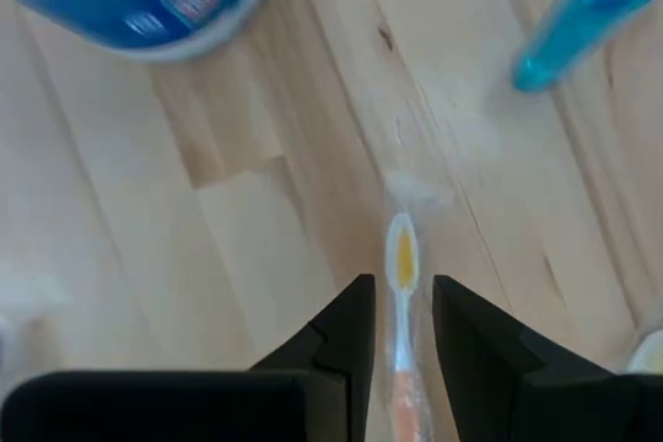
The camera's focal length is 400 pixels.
1. If the gripper drifted off the toothbrush @ 403,268 and ended up over the blue bottle @ 582,22, which way did it drift, right or left?
A) right B) left
A) right
2. Counting pixel rows from the top of the image, which of the toothbrush @ 403,268 or the blue bottle @ 582,22 has the lower row index?
A) the toothbrush B) the blue bottle
B) the blue bottle
3. Which direction, right or left, would you tug the blue bottle @ 582,22 to get it nearer the middle of the image?
A) right B) left
B) left
